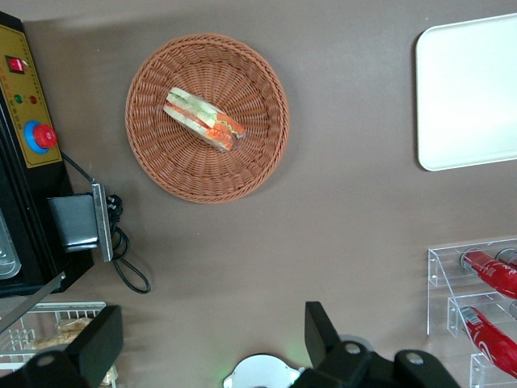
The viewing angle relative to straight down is 14°.
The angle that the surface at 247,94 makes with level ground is 2°.
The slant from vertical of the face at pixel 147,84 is 35°.
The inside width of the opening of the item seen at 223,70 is 10.8 inches.
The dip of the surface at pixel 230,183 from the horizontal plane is 47°.
